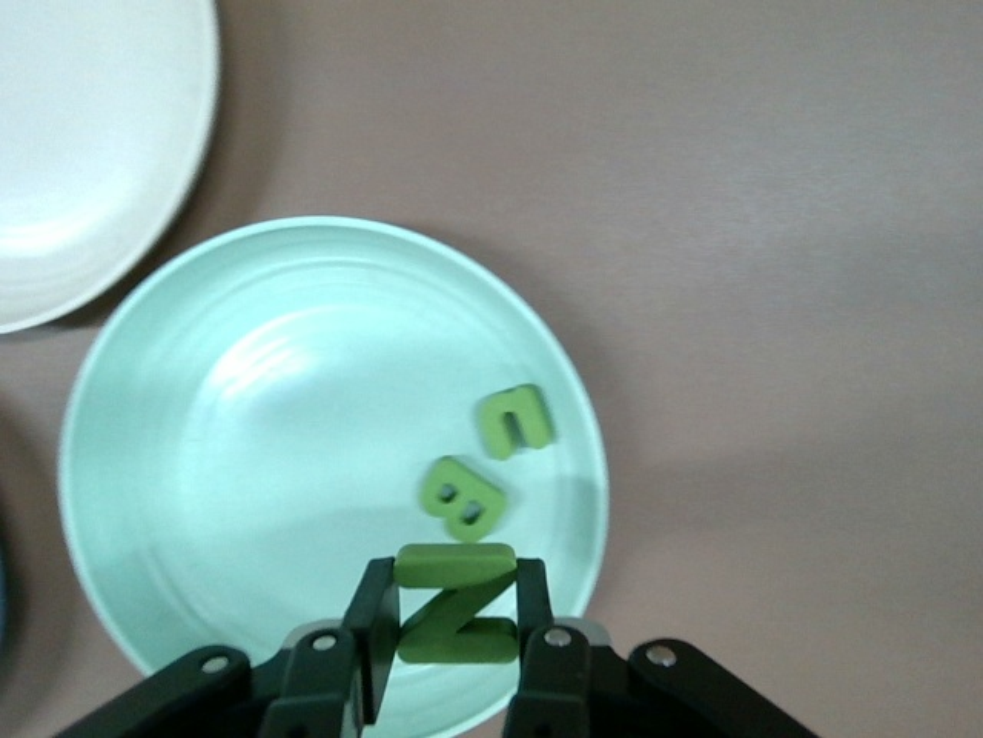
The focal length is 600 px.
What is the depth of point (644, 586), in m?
0.236
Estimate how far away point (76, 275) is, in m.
0.224
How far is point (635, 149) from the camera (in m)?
0.218
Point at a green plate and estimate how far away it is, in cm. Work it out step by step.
Pixel: (271, 395)
Edge pixels: (60, 470), (586, 394)
Size in pixels = √((586 − 60)² + (470 − 394)²) = 531 px
True size ≈ 19.3 cm
Distance from the camera = focal length × true size ÷ size in pixels = 600 × 19.3 ÷ 531 = 21.8 cm
